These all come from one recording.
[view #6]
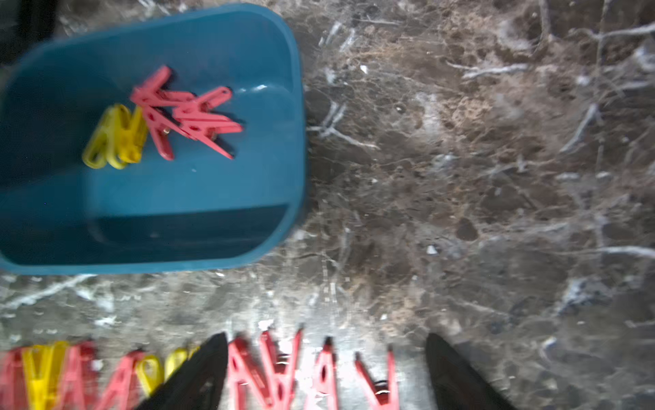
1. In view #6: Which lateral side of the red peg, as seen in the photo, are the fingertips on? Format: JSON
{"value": "right"}
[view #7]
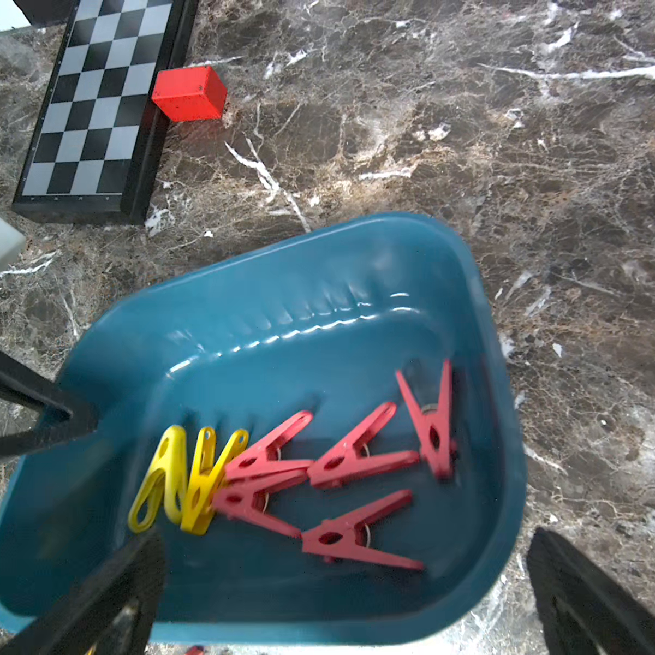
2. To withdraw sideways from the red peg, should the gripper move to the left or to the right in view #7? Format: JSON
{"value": "left"}
